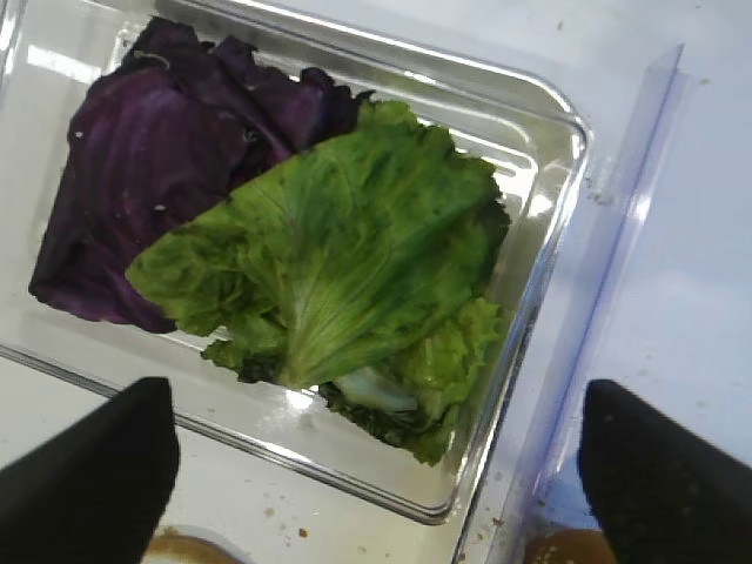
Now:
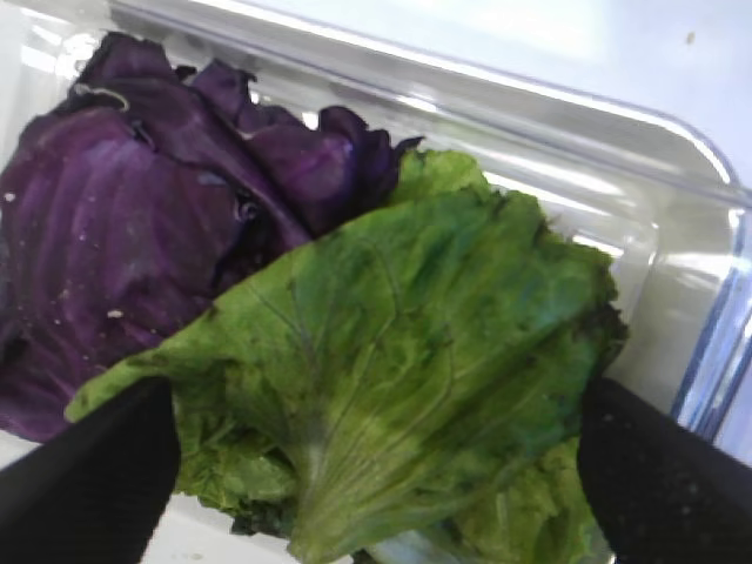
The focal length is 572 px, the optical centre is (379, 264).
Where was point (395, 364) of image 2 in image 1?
[353, 241]
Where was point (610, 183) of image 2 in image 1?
[507, 127]
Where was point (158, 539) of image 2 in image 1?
[182, 397]
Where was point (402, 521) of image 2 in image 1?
[360, 356]
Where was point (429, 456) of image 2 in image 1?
[377, 307]
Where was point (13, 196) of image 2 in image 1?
[81, 134]
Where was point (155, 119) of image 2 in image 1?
[188, 75]
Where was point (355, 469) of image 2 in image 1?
[326, 318]
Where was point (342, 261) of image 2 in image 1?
[316, 169]
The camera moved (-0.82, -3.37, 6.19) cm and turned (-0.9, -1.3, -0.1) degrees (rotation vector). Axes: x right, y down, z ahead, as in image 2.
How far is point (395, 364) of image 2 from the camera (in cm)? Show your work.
Match in image 1: (353, 241)
Lens distortion: small
Corrected for the turn = (353, 241) rotated by (0.9, 1.3, 0.1) degrees = (366, 232)
Disparity in y = 232 - 364 = -132 px
Pixels from centre = 232 - 264 = -32 px
Depth = (focal length * move down - pixels from centre * move ahead) / disparity = (572 * (-3.37) - (-32) * 6.19) / (-132) = (-1927.64 - (-198.08)) / (-132) = -1729.56 / (-132) = 13.1 cm
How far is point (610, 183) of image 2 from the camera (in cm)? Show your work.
Match in image 1: (507, 127)
Lens distortion: small
Corrected for the turn = (507, 127) rotated by (0.9, 1.3, 0.1) degrees = (521, 117)
Disparity in x = 521 - 610 = -89 px
Pixels from centre = 521 - 379 = 142 px
Depth = (focal length * move right - pixels from centre * move ahead) / disparity = (572 * (-0.82) - 142 * 6.19) / (-89) = (-469.04 - 878.98) / (-89) = -1348.02 / (-89) = 15.1 cm
